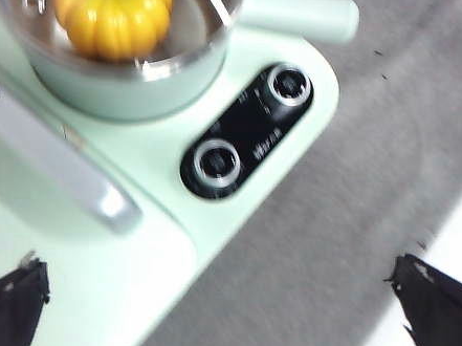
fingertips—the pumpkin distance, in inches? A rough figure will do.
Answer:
~9 inches.
